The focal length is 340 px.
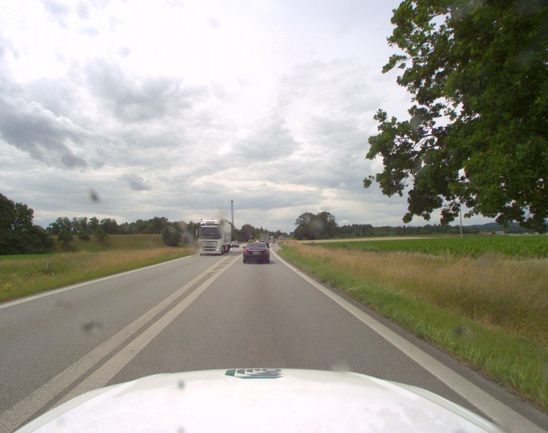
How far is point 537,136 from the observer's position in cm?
511

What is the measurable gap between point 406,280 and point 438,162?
4.70 metres

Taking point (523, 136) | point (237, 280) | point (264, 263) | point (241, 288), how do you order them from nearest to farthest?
point (523, 136) → point (241, 288) → point (237, 280) → point (264, 263)

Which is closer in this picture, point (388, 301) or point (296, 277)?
point (388, 301)

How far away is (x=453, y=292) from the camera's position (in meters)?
8.85

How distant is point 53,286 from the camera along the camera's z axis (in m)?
10.9

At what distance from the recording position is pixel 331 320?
21.1ft

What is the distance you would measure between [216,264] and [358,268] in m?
9.26

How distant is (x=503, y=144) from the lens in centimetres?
531

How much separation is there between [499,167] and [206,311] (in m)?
5.59

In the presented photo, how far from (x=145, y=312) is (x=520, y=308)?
306 inches

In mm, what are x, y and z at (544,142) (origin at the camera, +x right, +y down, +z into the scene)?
(3310, -878, 4587)

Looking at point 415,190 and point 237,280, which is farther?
point 237,280

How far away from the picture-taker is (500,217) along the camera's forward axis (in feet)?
17.6

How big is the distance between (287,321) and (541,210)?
8413 mm

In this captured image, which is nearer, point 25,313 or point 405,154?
point 25,313

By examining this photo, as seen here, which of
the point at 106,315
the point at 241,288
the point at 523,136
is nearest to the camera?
the point at 523,136

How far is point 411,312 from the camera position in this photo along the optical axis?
6.20 m

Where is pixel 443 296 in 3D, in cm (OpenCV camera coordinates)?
(433, 207, 913)

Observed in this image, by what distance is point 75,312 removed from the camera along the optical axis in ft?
23.1

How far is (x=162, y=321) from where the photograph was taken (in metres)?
6.24

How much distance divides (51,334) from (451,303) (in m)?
8.77

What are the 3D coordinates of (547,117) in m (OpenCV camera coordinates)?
(3.60, -1.27, 4.95)
